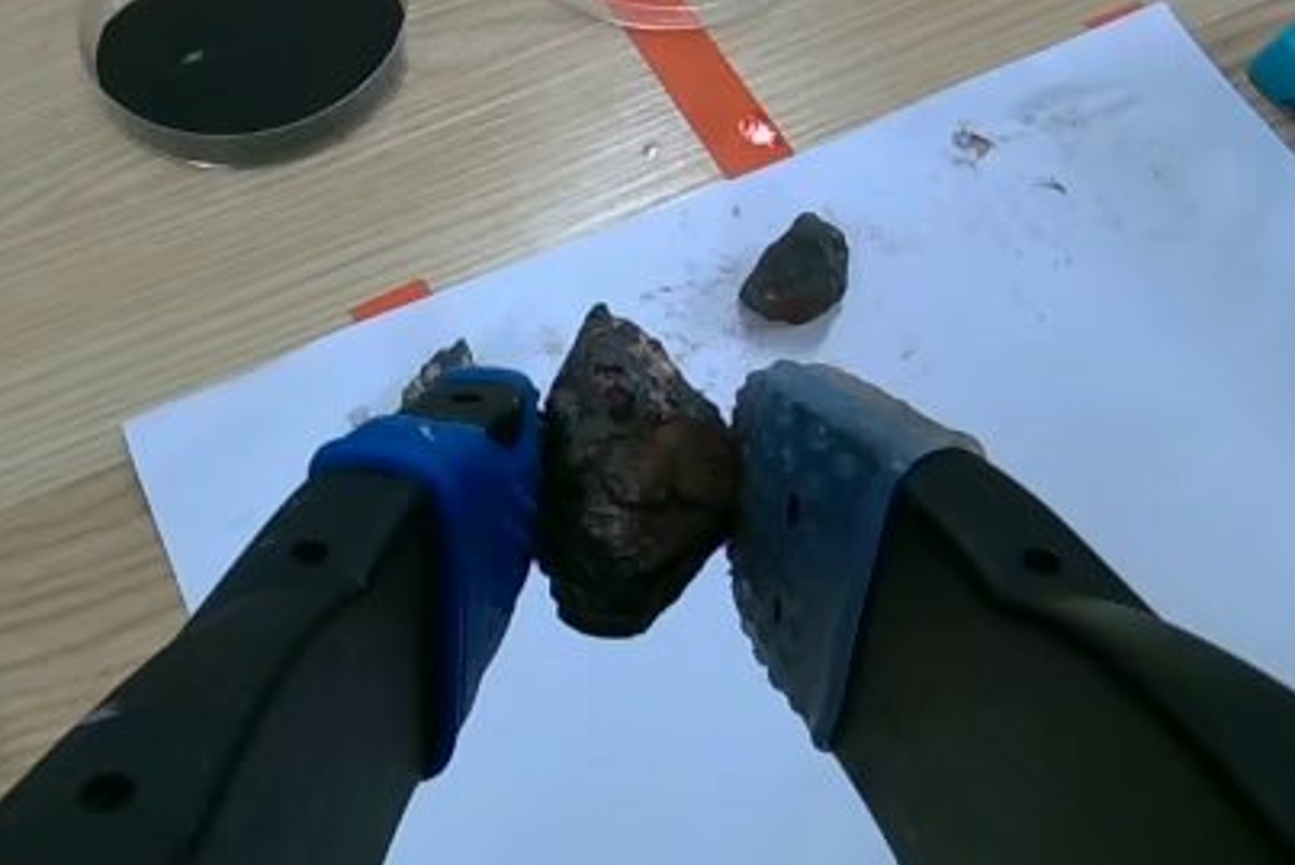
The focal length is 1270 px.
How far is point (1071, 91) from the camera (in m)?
0.33
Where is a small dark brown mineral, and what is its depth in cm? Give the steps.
Pixel: (634, 448)
Opposite edges: (543, 469), (736, 476)
Size in pixels = √((736 − 543)² + (476 − 469)²) = 193 px
Actual size ≈ 2.0 cm
Depth = focal length × actual size / size in pixels = 1270 × 2.0 / 193 = 13.2 cm
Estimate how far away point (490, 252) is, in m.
0.31
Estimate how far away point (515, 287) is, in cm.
30.8
